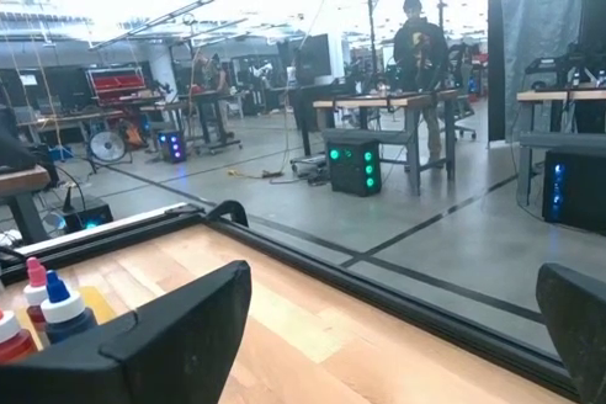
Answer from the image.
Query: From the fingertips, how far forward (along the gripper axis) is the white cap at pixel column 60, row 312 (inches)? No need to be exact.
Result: 7 inches
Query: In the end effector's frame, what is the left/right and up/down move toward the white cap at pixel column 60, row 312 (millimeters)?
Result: Left by 254 millimeters / down by 126 millimeters
